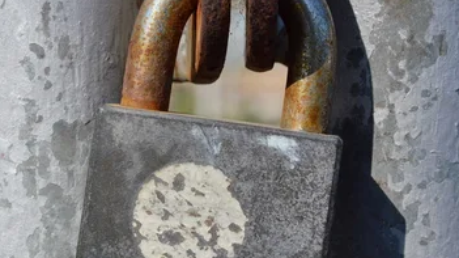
| the rusty shackle near (183, 4) depth estimate (millimeters) | 349 |
| straight-line distance the rusty shackle near (183, 4) to the padlock near (215, 170) (millimeters) | 42 |
